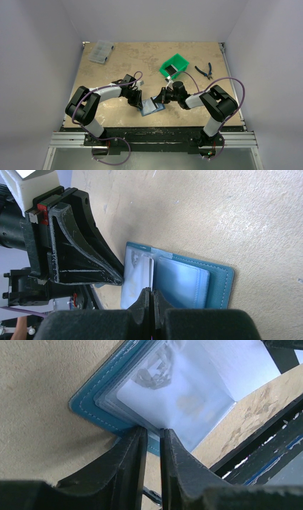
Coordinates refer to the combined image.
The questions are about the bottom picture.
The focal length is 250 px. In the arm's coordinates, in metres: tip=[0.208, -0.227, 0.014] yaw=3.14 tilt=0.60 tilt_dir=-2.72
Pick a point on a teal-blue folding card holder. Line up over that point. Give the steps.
Teal-blue folding card holder: pixel (89, 405)
Spot straight below the gripper: (152, 432)
Offset right in the image: about -0.031 m
Offset up in the image: about 0.029 m
Image right, in the arm's axes = (cos(yaw), sin(yaw)) = (cos(3.14), sin(3.14)) = (-1.000, 0.002)
Image up, in the arm's axes = (-sin(yaw), cos(yaw)) = (-0.002, -1.000)
Move = offset right * image right + offset up * image up = -0.031 * (-1.000, 0.002) + 0.029 * (-0.002, -1.000) = (0.031, -0.029) m
Target = tip + move = (0.208, -0.227) + (0.031, -0.029) = (0.239, -0.256) m
Length of the move = sqrt(0.031^2 + (-0.029)^2) = 0.042 m
Lined up before the move (within 0.02 m)? 0.042 >= 0.02, so no
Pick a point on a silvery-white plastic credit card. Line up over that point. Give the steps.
Silvery-white plastic credit card: pixel (230, 347)
Spot straight below the gripper: (152, 432)
Offset right in the image: about 0.043 m
Offset up in the image: about 0.047 m
Image right, in the arm's axes = (cos(yaw), sin(yaw)) = (cos(3.14), sin(3.14)) = (-1.000, 0.002)
Image up, in the arm's axes = (-sin(yaw), cos(yaw)) = (-0.002, -1.000)
Move = offset right * image right + offset up * image up = 0.043 * (-1.000, 0.002) + 0.047 * (-0.002, -1.000) = (-0.043, -0.047) m
Target = tip + move = (0.208, -0.227) + (-0.043, -0.047) = (0.165, -0.274) m
Length of the move = sqrt((-0.043)^2 + (-0.047)^2) = 0.064 m
Lined up before the move (within 0.02 m)? 0.064 >= 0.02, so no
